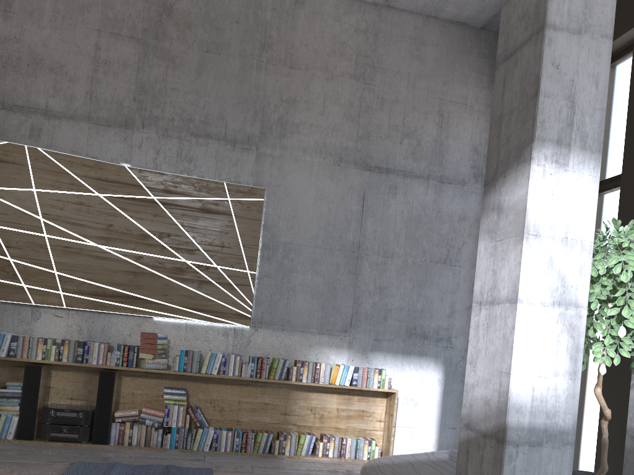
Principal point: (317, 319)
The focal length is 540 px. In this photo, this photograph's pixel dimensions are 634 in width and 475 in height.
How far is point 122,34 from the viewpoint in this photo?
5634 millimetres

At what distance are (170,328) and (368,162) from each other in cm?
287

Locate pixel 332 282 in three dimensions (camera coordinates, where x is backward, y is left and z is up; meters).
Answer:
(-6.07, -0.17, 0.41)

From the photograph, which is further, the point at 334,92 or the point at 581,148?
the point at 334,92

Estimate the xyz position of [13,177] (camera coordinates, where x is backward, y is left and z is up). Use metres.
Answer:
(-5.16, 2.88, 1.34)

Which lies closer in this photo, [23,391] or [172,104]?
[23,391]

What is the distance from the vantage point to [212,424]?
5.80 m

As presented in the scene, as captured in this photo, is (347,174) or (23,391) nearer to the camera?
(23,391)

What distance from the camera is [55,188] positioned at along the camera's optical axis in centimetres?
529

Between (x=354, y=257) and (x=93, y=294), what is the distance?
9.17ft

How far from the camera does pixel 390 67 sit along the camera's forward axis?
6214mm

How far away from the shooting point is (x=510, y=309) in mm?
2844

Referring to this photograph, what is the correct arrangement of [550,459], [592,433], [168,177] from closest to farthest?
[550,459] → [592,433] → [168,177]

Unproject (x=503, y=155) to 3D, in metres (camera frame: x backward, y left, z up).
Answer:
(-3.09, -1.06, 0.93)

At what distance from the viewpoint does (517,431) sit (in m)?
2.78

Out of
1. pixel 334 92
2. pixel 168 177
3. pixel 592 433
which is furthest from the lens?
pixel 334 92

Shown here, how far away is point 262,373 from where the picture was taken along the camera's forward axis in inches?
222

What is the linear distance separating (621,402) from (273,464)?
10.3 feet

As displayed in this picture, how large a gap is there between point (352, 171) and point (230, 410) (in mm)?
2988

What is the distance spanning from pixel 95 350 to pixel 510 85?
4.28 metres

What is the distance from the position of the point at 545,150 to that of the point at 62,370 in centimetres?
483

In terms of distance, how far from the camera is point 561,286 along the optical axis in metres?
2.83

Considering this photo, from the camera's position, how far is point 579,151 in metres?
2.85
